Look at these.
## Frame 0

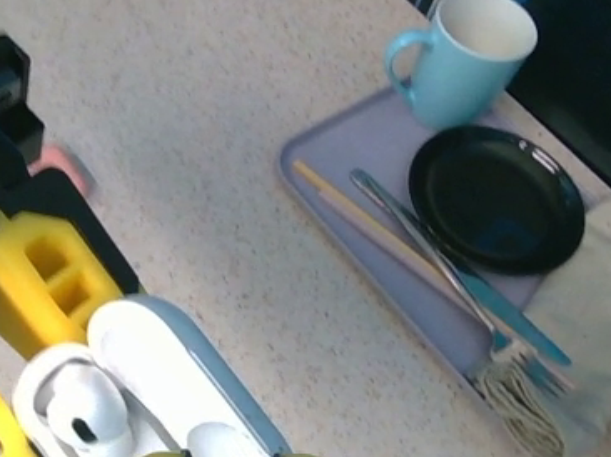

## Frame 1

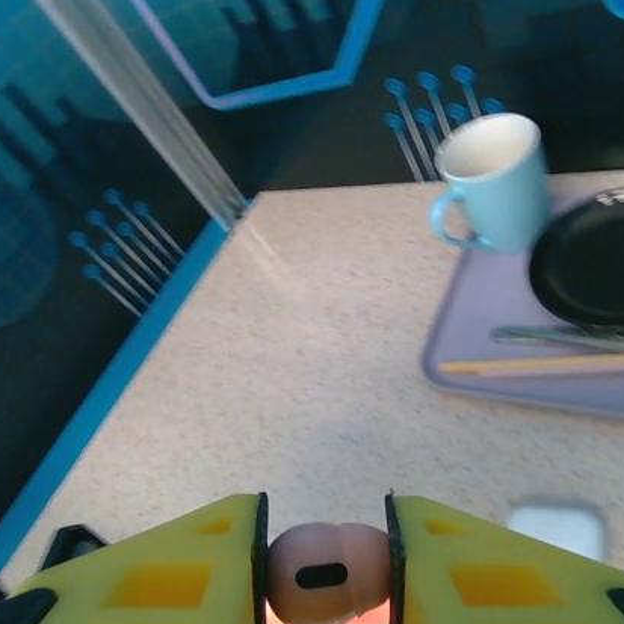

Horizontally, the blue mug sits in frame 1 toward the right.
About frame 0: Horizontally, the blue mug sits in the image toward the right.
